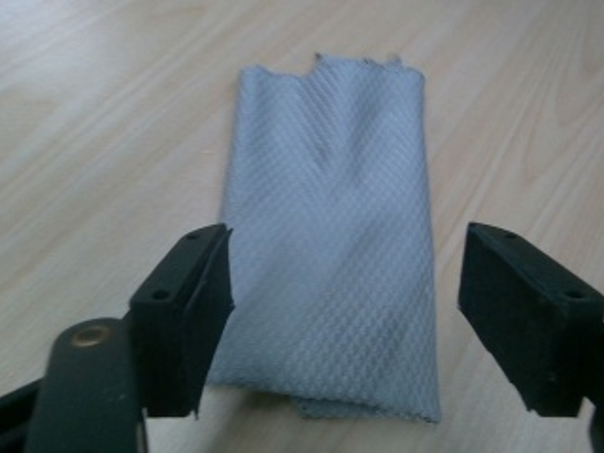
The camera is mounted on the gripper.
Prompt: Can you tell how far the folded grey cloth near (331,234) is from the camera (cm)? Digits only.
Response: 14.2

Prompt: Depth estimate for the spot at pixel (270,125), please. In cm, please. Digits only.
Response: 16.0

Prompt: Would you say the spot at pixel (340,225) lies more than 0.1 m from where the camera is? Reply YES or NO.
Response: YES

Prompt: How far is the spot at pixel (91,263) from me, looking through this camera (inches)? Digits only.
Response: 5.5

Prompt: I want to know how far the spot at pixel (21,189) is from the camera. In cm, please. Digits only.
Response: 14.8

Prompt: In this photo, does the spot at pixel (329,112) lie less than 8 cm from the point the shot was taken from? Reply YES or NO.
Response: NO

